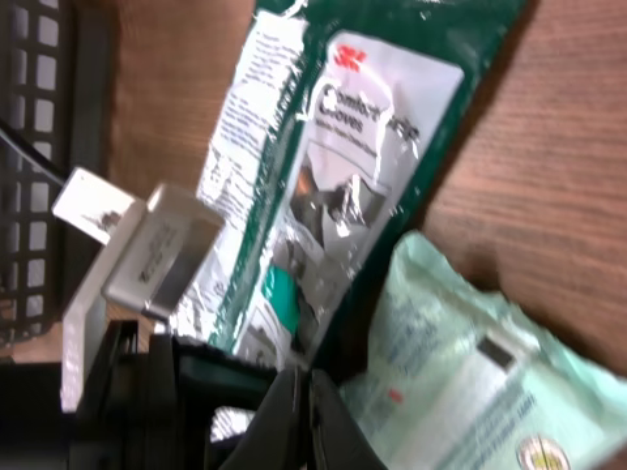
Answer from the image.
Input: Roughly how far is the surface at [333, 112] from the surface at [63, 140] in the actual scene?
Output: 31.1 cm.
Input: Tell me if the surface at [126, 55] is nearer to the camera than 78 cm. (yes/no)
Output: Yes.
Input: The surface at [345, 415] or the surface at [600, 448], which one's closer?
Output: The surface at [345, 415].
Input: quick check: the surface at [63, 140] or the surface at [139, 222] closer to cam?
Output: The surface at [139, 222].
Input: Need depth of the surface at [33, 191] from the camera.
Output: 36.6 cm.
